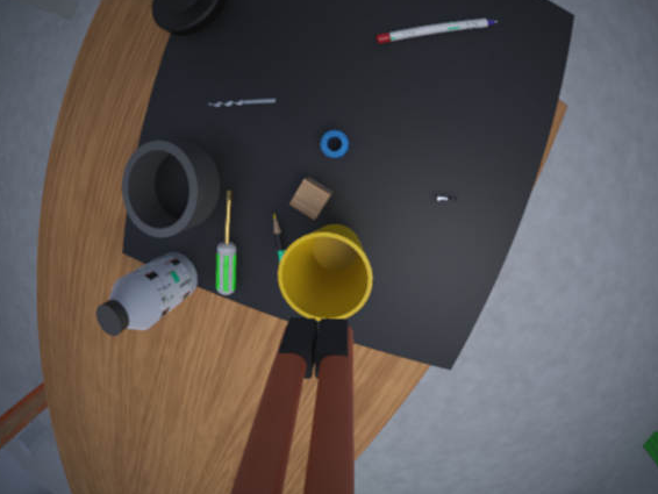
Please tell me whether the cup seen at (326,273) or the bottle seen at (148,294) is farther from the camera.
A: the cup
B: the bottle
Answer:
A
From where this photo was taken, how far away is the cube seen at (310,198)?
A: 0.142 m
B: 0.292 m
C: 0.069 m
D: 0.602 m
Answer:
B
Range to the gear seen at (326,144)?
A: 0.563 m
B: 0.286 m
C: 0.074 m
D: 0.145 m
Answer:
B
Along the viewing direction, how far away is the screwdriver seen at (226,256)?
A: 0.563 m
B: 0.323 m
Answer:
B
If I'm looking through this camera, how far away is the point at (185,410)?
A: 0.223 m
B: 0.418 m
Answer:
B
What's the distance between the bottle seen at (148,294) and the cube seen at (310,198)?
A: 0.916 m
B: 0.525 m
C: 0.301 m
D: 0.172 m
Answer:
D
